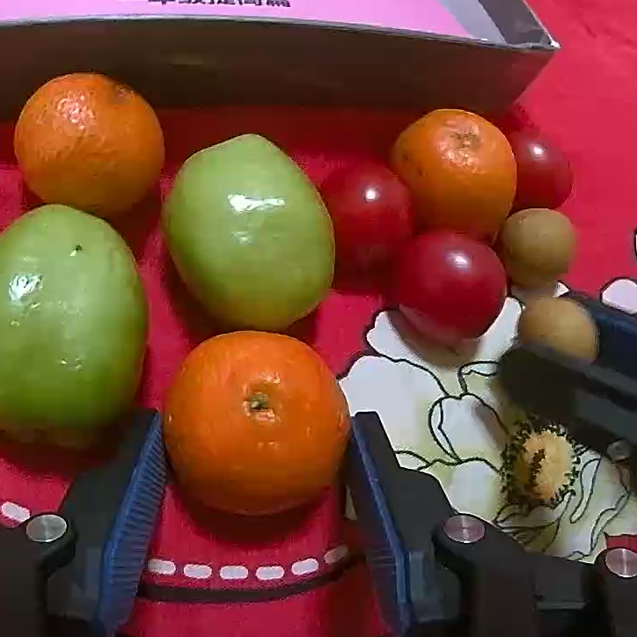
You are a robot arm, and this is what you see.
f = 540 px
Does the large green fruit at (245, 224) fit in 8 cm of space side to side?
yep
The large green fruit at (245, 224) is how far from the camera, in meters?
0.12
